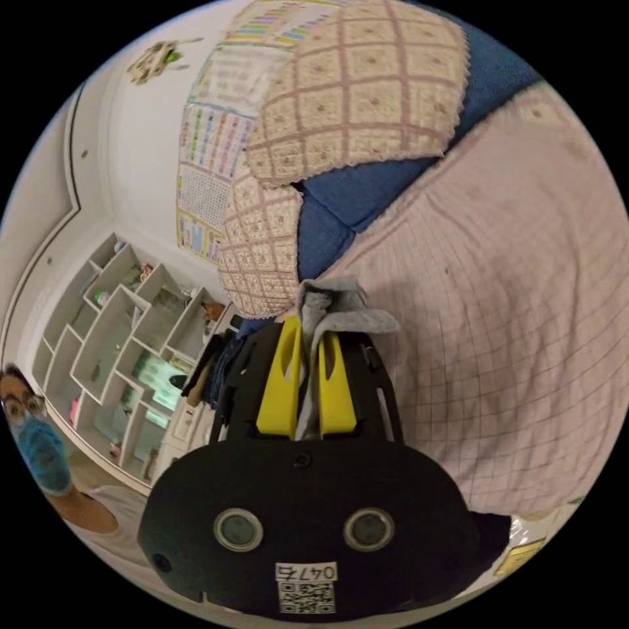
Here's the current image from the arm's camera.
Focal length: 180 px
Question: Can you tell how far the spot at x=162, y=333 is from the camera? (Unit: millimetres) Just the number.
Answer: 2068

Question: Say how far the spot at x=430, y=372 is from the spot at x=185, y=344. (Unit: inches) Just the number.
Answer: 98

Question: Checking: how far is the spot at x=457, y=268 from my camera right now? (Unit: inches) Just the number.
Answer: 9

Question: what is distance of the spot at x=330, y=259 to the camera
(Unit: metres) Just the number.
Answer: 0.79

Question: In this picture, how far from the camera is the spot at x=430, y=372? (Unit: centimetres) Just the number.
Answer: 21

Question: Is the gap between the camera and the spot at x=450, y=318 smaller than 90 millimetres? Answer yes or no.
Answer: No

